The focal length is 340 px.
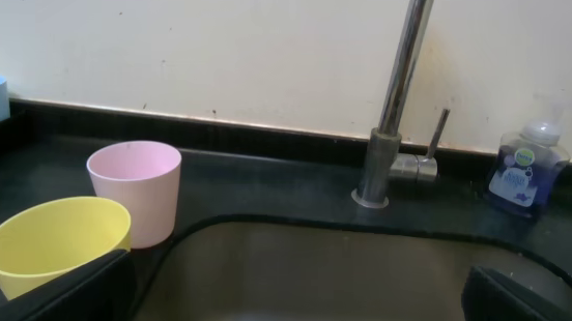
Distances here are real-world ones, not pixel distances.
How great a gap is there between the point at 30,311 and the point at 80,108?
0.452 metres

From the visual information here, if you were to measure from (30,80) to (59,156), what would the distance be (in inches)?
4.61

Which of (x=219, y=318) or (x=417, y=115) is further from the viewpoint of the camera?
(x=417, y=115)

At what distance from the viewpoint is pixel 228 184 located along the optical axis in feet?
1.296

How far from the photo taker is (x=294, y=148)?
0.453 metres

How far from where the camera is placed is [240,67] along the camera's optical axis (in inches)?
16.98

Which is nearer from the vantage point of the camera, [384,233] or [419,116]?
[384,233]

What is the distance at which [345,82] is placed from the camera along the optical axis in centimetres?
43.4

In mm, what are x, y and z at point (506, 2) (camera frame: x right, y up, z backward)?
(263, 189, -388)

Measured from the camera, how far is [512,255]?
1.119 feet

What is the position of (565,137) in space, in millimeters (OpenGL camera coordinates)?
(390, 33, -451)

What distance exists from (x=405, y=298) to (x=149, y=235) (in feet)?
0.795

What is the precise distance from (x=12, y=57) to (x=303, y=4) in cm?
36.7

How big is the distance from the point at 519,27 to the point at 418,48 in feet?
0.605

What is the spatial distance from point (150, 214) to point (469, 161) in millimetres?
399

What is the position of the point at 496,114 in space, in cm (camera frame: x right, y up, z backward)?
(28.6, 6.2, -44.3)

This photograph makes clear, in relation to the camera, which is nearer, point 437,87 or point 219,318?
point 219,318

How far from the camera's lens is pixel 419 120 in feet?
1.478

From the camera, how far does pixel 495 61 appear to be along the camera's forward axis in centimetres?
41.6

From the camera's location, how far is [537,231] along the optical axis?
0.363 m

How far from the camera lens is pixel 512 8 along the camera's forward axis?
0.391 m
